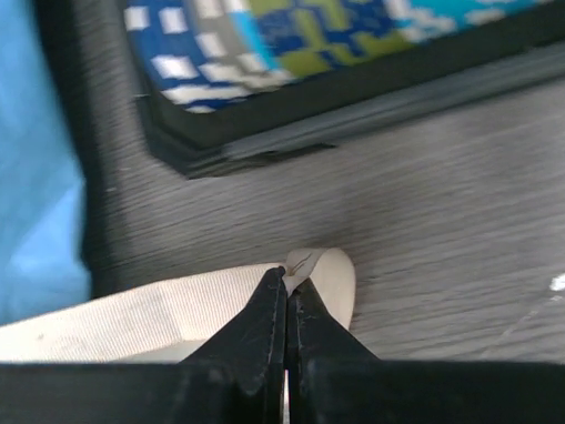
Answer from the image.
How far off is the point at <386, 102> from whoever took this picture?
Answer:
4.7 inches.
Is the separation between the point at <505, 200> and the camera under 3 inches? (Y/N)
Answer:
N.
camera distance: the point at <122, 278> less than the point at <235, 278>? (Y/N)
Answer:
N.
how far away is the point at <28, 27> from the camera in this shot
Answer:
6.6 inches.
Nearer to camera: the point at <47, 139>, or the point at <461, 42>?
Answer:
The point at <461, 42>.
The point at <122, 278> to the point at <47, 139>, how far?
Answer:
2.8 inches.
Kindly provide the distance between the point at <461, 42> and the point at <386, 102>.
Answer:
0.8 inches.
